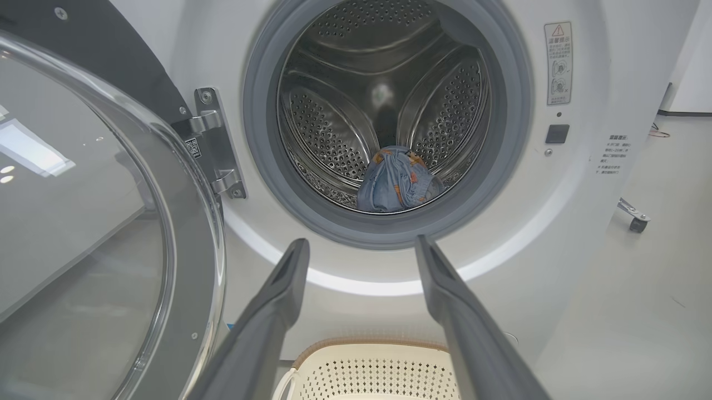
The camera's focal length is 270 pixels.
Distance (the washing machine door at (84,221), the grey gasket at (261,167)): 18.9 centimetres
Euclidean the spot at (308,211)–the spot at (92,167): 23.1 centimetres
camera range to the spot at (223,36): 27.8 centimetres
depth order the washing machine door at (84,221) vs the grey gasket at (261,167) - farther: The grey gasket
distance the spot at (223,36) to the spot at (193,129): 10.3 centimetres
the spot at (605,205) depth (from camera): 32.3 centimetres
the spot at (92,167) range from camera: 18.7 centimetres
